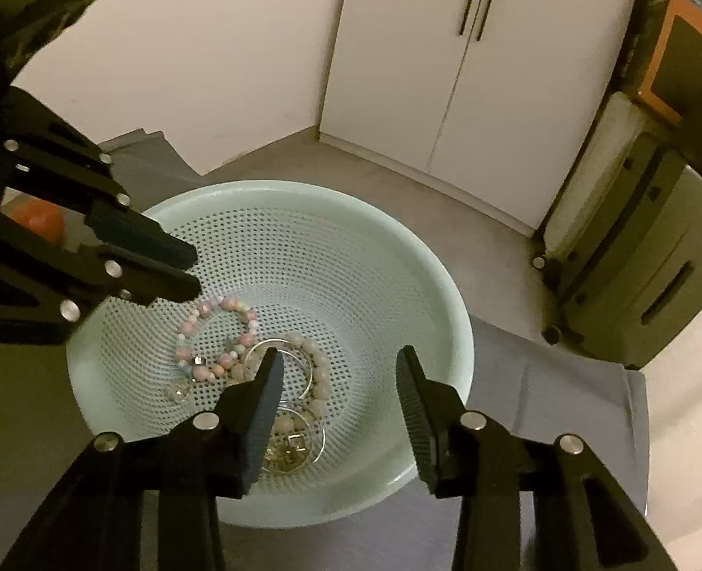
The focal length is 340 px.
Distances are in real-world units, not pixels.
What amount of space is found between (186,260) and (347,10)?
1.326 m

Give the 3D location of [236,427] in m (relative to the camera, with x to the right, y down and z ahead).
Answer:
(-0.029, 0.037, 0.079)

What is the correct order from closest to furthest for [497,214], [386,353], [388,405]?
[388,405], [386,353], [497,214]

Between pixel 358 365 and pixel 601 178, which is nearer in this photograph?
pixel 358 365

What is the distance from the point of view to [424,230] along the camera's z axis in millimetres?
1098

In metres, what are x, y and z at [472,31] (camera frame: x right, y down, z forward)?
(0.414, -0.832, 0.853)

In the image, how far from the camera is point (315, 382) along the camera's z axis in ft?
0.682

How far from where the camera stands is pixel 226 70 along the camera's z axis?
2.594 feet

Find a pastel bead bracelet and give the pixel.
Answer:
(224, 307)

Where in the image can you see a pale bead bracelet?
(313, 355)

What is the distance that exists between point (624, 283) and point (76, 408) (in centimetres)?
95.3

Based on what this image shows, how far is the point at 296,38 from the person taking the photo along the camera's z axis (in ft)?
3.102

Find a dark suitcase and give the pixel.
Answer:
(653, 260)

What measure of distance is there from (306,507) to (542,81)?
1233 mm

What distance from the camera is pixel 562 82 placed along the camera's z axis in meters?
0.812

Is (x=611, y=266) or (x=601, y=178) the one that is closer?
(x=611, y=266)

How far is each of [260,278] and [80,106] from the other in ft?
2.189

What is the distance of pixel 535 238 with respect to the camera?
120.0cm

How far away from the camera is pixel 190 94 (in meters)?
0.738

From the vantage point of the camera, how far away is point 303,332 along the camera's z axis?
0.761 feet

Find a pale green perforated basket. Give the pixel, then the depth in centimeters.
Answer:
(414,271), 19.5 centimeters
